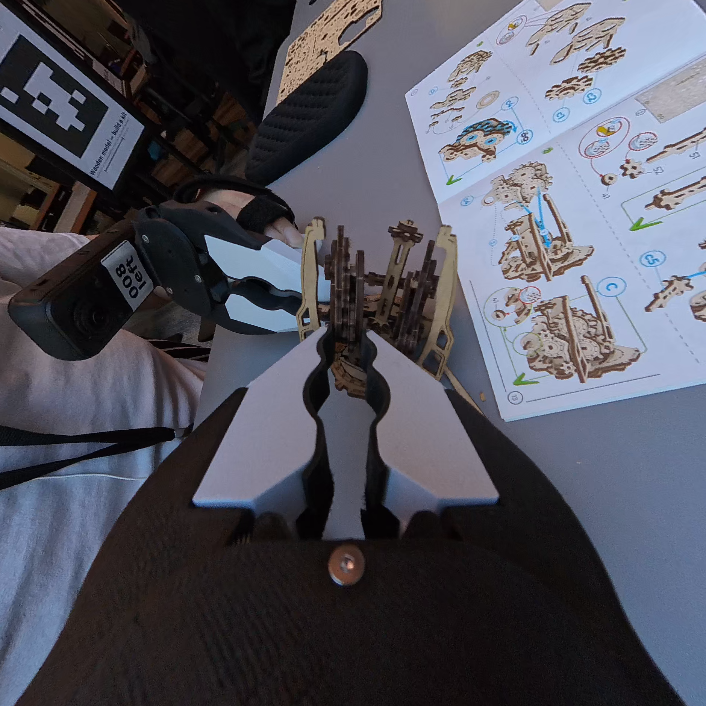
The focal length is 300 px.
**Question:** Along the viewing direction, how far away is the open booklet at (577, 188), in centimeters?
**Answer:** Looks like 16.0cm.

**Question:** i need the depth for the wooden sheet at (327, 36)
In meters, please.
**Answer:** Depth: 0.434m.

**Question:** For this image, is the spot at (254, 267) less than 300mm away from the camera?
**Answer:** Yes.

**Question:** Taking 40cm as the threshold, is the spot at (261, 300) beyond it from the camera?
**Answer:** No.

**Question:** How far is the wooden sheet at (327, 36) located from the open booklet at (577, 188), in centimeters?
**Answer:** They're about 48.3cm apart.

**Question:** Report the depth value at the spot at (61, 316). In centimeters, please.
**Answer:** It's 15.9cm away.

